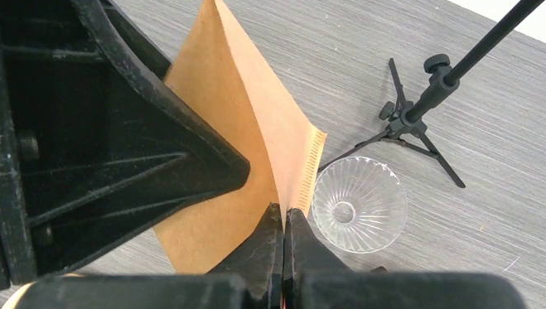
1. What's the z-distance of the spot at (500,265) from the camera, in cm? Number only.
40.8
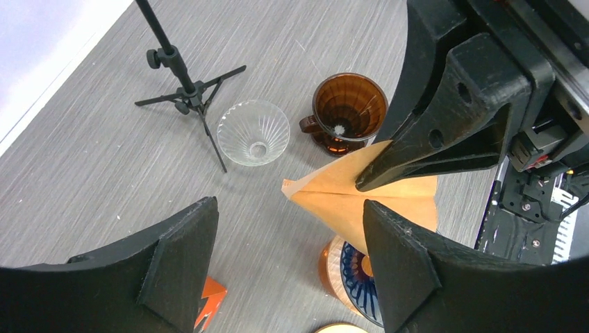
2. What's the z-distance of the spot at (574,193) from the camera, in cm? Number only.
47.7
